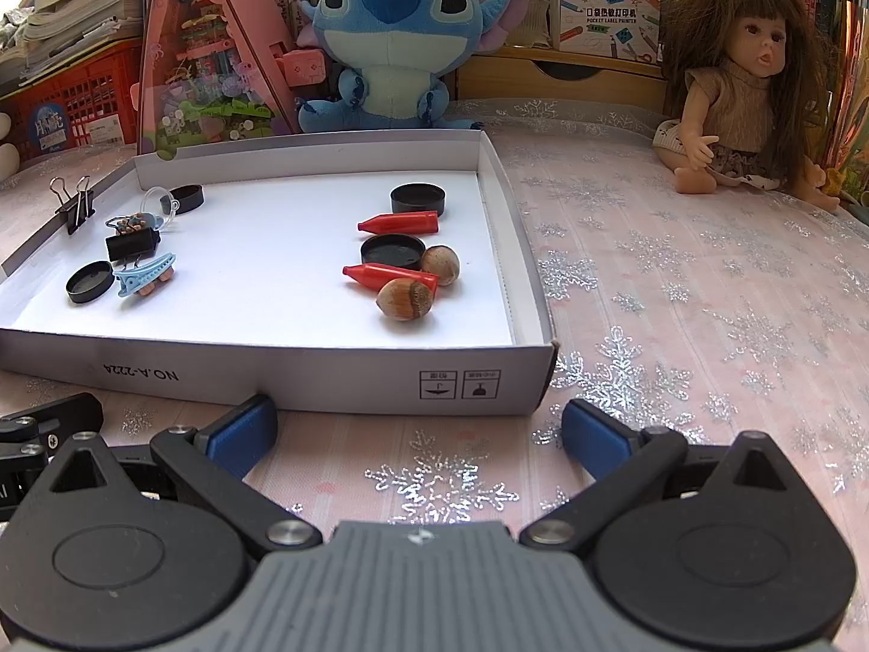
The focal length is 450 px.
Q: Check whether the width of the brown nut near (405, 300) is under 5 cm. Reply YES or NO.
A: YES
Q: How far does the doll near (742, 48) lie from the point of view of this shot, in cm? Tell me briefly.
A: I'd estimate 28.2 cm.
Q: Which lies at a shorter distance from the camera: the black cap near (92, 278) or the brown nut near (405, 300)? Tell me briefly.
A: Closer: the brown nut
